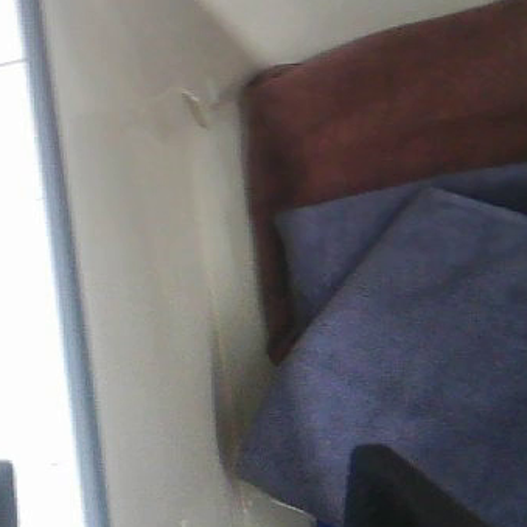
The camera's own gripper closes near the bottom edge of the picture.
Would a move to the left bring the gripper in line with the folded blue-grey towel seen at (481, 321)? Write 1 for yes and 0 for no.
0
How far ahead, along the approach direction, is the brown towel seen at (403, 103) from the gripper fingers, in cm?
29.3 cm.
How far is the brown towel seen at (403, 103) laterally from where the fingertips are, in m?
Estimate: 0.121 m right.
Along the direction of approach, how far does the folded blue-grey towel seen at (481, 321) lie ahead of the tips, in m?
That'd be 0.210 m.
